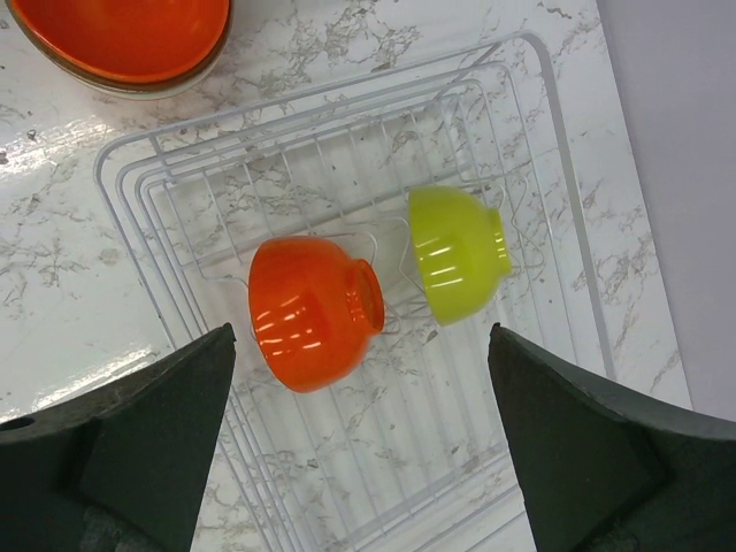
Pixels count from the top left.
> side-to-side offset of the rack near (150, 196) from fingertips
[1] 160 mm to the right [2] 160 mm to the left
[2]
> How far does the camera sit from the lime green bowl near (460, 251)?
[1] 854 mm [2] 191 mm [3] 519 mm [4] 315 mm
[4]
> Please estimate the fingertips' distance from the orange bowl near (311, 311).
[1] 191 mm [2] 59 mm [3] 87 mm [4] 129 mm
[4]
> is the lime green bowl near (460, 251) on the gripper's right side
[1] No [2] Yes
[2]
